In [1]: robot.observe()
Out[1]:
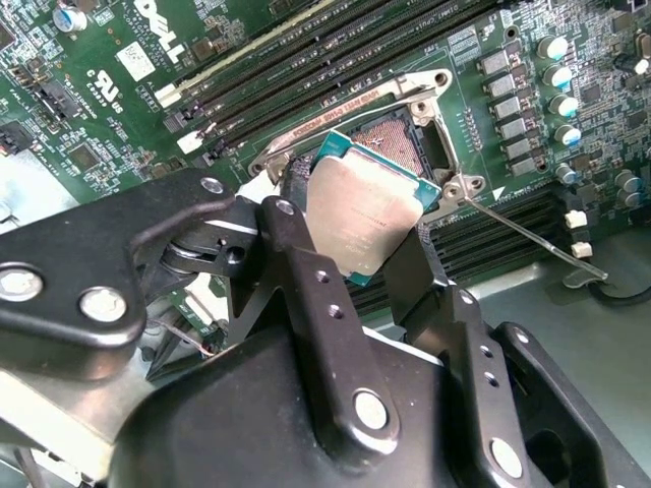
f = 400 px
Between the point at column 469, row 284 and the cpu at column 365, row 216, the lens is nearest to the cpu at column 365, row 216.
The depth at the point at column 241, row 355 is 3 inches.
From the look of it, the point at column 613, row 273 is 8 inches from the camera.
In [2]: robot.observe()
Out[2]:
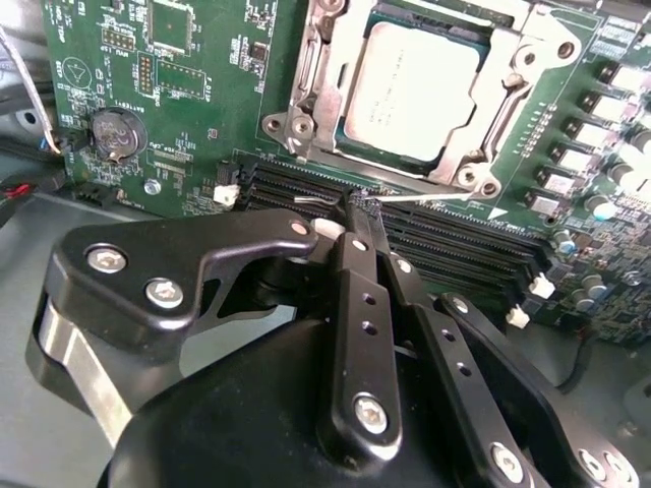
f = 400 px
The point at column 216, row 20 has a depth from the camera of 6 inches.
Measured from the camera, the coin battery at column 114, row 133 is 7 inches away.
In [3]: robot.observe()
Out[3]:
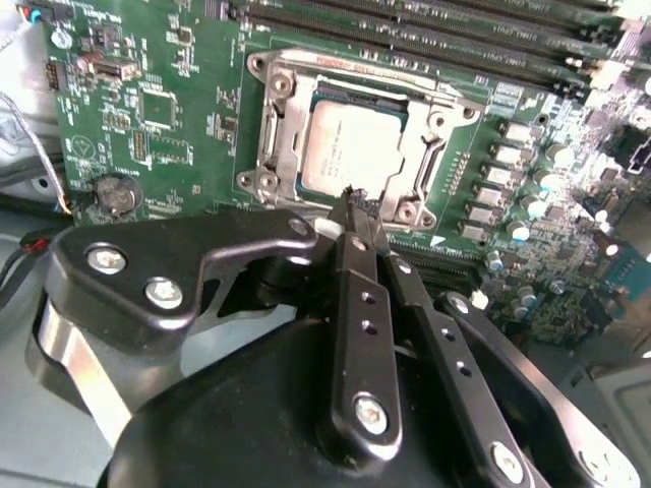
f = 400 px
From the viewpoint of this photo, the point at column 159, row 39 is 7 inches away.
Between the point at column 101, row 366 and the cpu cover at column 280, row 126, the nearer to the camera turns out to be the point at column 101, row 366.
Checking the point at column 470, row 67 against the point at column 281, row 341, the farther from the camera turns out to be the point at column 470, row 67.
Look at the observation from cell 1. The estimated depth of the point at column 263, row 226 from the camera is 4 inches.
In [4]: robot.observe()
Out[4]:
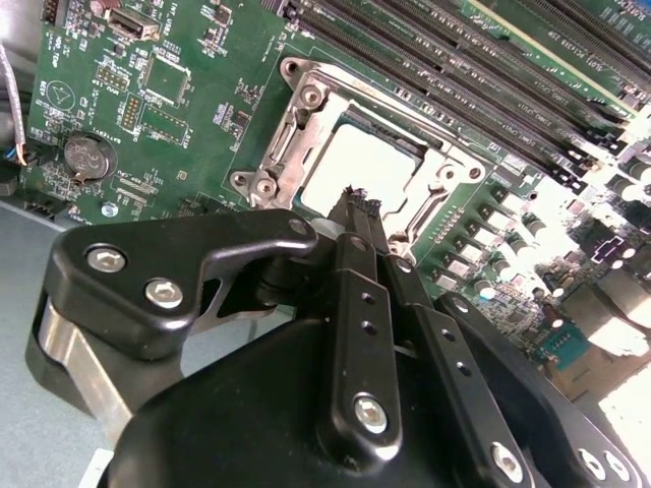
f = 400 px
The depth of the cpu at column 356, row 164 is 7 inches.
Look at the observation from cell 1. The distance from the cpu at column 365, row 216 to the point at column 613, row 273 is 6 inches.
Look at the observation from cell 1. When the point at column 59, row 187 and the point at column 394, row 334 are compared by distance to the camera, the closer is the point at column 59, row 187.
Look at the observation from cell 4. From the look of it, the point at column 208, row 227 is 4 inches from the camera.
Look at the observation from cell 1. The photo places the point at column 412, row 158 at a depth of 8 inches.
